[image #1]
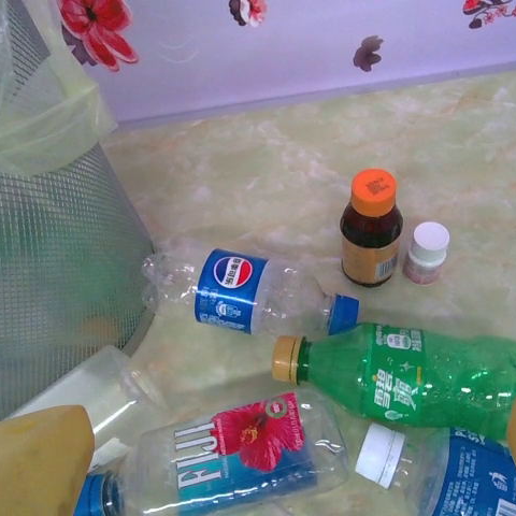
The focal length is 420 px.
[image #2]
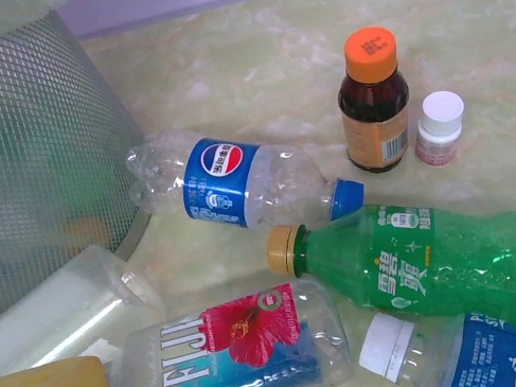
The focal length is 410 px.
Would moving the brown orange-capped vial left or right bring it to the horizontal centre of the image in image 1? left
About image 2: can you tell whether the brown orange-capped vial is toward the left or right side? right
